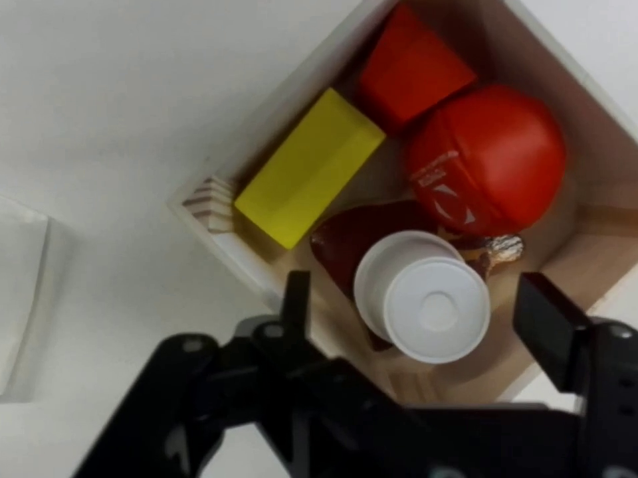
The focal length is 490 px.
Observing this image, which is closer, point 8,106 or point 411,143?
point 411,143

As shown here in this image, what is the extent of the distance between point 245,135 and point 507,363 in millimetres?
138

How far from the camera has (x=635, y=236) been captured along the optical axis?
18.0 centimetres

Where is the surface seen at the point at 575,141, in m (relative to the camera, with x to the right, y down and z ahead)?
(0.100, -0.038, 0.190)

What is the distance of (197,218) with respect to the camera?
169mm

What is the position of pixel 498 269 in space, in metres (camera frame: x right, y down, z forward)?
(0.081, 0.014, 0.218)

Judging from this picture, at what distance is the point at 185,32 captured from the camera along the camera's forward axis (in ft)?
0.729

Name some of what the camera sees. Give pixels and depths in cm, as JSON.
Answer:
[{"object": "yellow block", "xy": [311, 169], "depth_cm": 19.2}, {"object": "red packet", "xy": [493, 159], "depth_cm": 17.1}]

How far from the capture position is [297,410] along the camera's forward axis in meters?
0.097

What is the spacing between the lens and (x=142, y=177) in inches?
8.88

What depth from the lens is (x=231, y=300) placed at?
22.8 centimetres

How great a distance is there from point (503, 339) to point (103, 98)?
0.664ft

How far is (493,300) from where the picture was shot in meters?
0.216

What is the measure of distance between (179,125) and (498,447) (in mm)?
191

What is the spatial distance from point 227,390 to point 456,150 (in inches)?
4.50

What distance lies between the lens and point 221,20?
22.2 cm

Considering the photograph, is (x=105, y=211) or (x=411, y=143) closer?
(x=411, y=143)

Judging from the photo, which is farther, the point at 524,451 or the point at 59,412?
the point at 59,412
